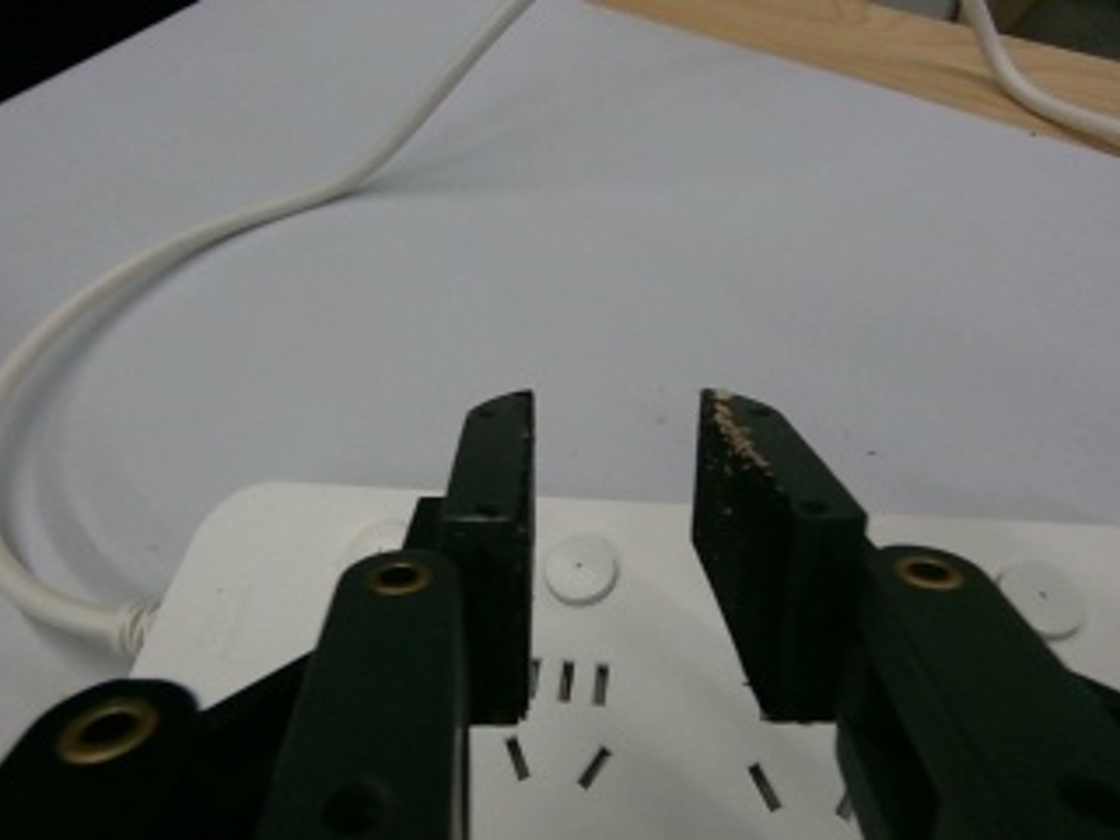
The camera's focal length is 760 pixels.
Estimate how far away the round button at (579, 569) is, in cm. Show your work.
Physical size ≈ 1.4 cm
Edge pixels: (579, 537), (579, 603)
Apparent size = 603 − 537 = 66 px
Depth = focal length × physical size / apparent size = 760 × 1.4 / 66 = 16.1 cm
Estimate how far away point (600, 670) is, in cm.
13.9
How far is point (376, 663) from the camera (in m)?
0.061
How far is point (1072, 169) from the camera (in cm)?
25.1
